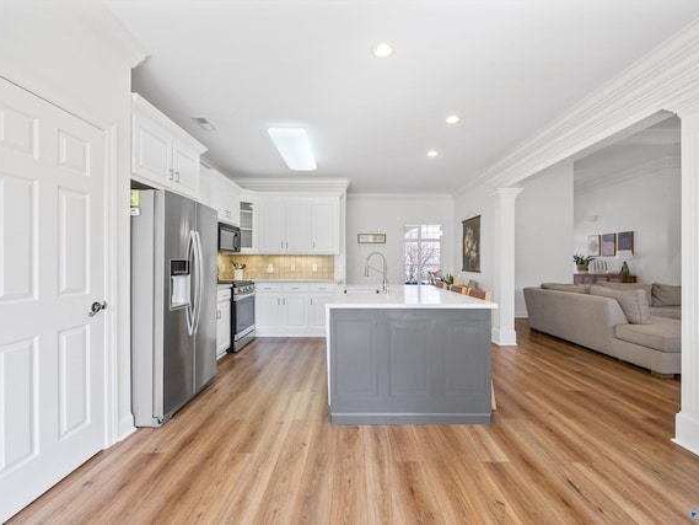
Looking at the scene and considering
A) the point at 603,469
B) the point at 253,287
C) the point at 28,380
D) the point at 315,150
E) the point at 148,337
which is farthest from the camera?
the point at 253,287

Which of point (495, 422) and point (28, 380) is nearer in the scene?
point (28, 380)

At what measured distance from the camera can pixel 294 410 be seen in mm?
2851

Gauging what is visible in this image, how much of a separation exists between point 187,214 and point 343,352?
1699 mm

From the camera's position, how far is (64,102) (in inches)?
73.8

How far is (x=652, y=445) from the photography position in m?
2.25

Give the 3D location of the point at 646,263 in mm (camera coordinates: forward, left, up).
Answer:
(7348, -6356, -24)

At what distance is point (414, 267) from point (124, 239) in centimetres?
598

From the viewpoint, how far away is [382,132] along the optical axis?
382 centimetres

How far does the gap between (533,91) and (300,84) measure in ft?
6.44

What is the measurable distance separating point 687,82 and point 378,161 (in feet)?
10.7

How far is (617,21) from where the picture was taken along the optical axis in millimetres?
2067

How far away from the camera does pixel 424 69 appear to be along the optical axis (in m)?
2.57

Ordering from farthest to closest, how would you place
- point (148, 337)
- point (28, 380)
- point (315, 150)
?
1. point (315, 150)
2. point (148, 337)
3. point (28, 380)

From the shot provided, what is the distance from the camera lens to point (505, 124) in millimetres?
3616

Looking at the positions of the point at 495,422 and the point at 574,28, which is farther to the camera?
the point at 495,422

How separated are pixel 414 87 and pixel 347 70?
0.61 meters

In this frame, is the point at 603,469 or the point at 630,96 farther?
the point at 630,96

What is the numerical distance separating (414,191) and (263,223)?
124 inches

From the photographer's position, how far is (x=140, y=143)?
255cm

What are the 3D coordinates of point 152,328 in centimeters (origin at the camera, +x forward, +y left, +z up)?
(251, 145, -49)

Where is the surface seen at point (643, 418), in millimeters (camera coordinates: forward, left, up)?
(2640, -2255, -1198)

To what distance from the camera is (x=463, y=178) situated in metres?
6.00
